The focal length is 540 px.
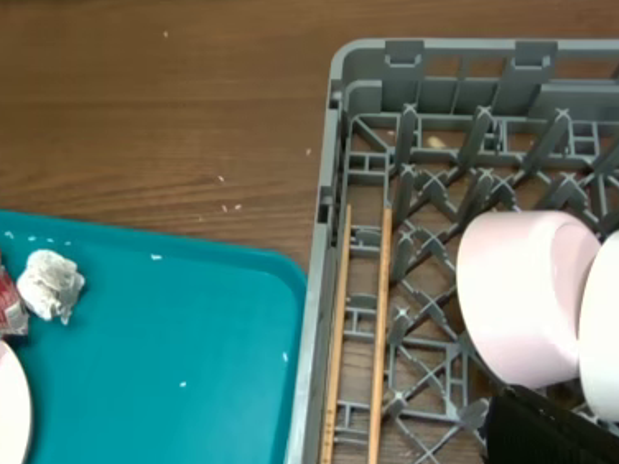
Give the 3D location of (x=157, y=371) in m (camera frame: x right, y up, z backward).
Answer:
(-0.128, -0.116, -0.436)

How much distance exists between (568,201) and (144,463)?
0.384 meters

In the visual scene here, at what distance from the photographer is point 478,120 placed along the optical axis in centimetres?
41.2

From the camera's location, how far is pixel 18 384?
424mm

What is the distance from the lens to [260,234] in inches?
19.03

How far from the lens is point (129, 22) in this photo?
608 mm

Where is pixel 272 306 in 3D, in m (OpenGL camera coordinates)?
(-0.033, -0.063, -0.452)

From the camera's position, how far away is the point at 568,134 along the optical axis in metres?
0.468

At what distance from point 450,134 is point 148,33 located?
0.355 meters

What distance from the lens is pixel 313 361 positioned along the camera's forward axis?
338 millimetres

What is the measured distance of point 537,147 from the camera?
1.442 feet

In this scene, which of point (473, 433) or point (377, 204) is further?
point (377, 204)

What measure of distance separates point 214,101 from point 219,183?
10.0cm

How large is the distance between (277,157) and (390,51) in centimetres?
14.4

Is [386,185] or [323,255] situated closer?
[323,255]

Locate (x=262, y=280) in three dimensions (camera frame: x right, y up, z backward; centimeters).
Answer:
(-4.2, -4.2, -46.2)

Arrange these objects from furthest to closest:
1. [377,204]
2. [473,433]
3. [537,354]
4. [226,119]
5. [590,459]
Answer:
[226,119], [377,204], [473,433], [537,354], [590,459]

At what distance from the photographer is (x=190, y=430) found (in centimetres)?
41.5

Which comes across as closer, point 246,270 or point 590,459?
point 590,459

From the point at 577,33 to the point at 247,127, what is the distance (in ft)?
1.085

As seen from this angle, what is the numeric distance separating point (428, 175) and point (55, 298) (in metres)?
0.326

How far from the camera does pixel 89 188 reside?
0.516m

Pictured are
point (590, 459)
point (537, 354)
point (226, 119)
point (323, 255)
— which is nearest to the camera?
point (590, 459)
